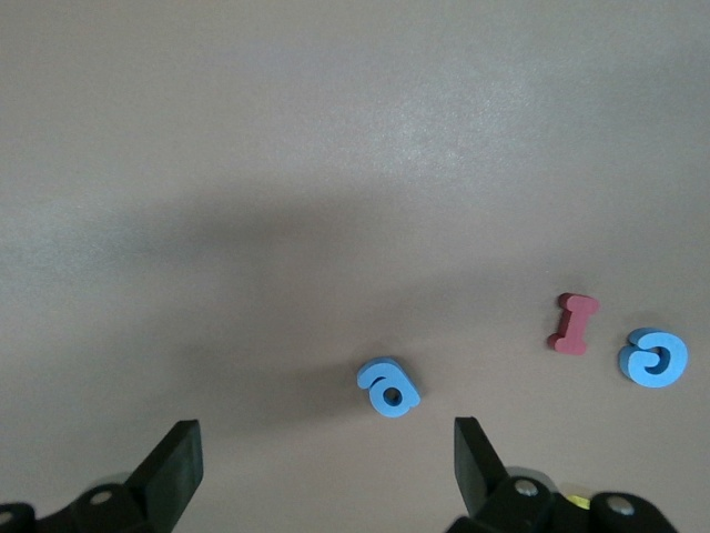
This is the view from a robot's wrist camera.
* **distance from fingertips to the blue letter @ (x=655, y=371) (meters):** 0.186
